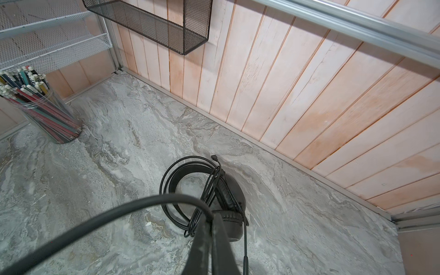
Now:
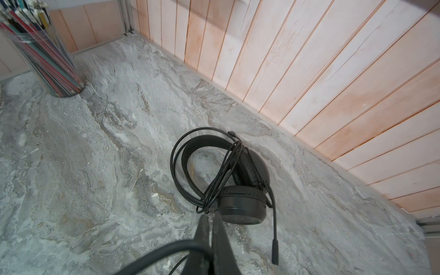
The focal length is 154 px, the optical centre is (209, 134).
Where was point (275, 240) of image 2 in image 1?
[246, 258]
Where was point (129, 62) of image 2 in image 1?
[119, 101]
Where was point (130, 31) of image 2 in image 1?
[120, 68]
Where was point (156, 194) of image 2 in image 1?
[149, 223]
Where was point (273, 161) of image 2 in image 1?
[255, 178]
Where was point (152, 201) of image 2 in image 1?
[146, 230]
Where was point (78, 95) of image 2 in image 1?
[77, 139]
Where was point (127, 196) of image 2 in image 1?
[124, 227]
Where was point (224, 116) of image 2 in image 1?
[208, 140]
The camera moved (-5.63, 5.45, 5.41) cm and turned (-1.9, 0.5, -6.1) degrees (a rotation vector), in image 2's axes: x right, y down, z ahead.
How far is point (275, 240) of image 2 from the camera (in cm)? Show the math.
Match in image 1: (246, 258)
Lens distortion: small, but non-square pixels can throw off triangulation
Depth by eye: about 22.5 cm
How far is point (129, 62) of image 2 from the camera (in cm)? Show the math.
Match in image 1: (119, 101)
Lens distortion: small, but non-square pixels can throw off triangulation
Depth by eye: about 52.3 cm
